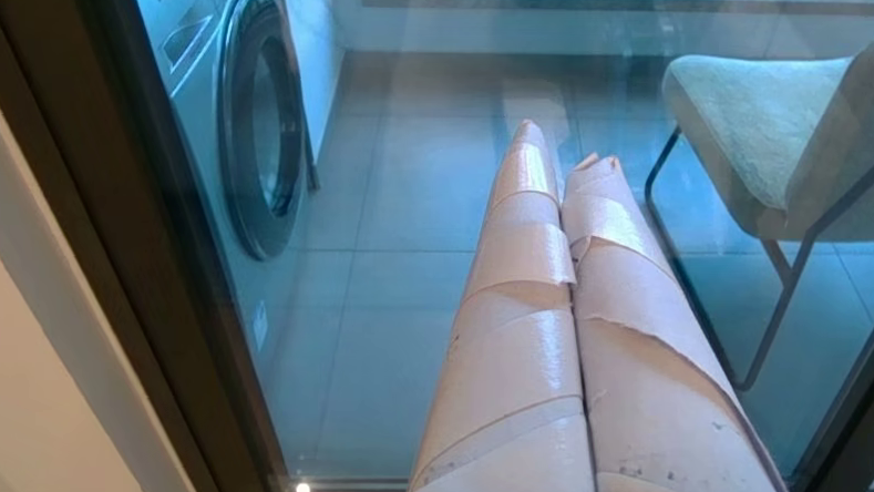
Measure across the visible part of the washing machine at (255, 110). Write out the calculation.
Actual size: about 11.9 cm
Edge pixels: (182, 134), (300, 96)
Size in pixels = sqrt((300 - 182)^2 + (134 - 96)^2) = 124 px
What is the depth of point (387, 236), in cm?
77.5
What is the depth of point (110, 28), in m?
0.56
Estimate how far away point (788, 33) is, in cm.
61.7
